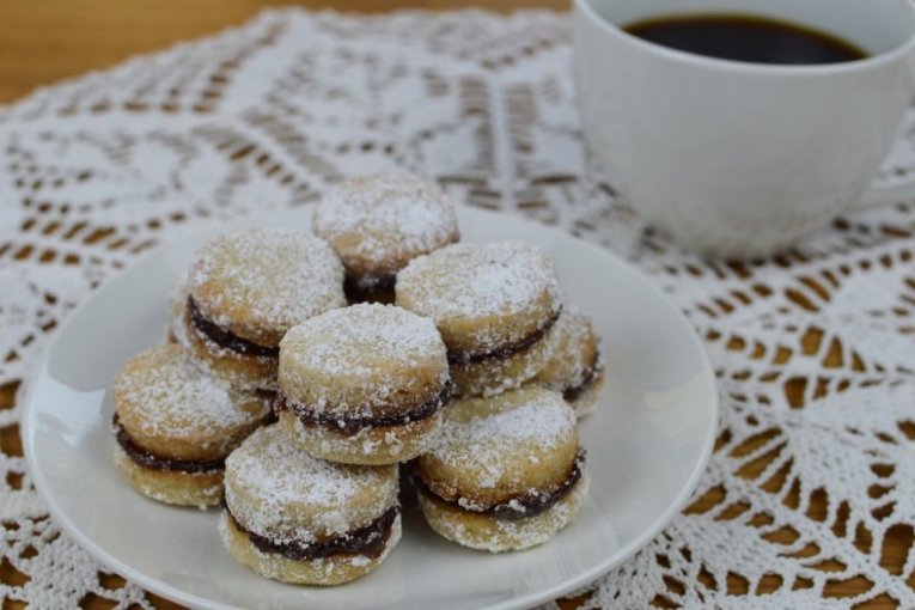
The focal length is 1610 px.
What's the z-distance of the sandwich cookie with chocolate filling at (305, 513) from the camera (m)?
About 0.355 m.

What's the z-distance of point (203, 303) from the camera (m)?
About 0.390 m.

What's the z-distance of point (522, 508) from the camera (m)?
About 0.368 m.

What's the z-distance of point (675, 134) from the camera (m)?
About 0.490 m.

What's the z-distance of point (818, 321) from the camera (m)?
About 0.491 m.

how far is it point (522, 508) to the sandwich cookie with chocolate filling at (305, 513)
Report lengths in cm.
About 5.0 cm.

